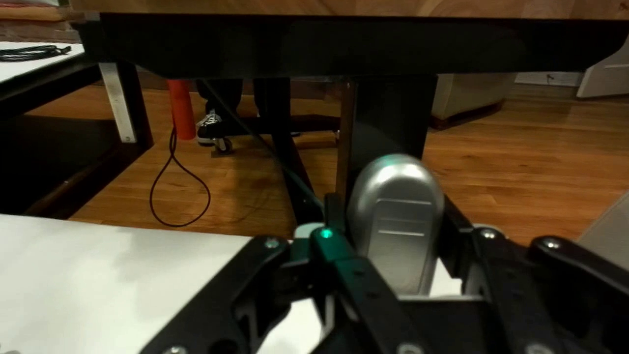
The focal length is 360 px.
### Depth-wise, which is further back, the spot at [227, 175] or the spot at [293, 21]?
The spot at [227, 175].

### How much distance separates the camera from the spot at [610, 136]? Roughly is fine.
About 2.0 m.

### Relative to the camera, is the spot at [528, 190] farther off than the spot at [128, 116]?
Yes.

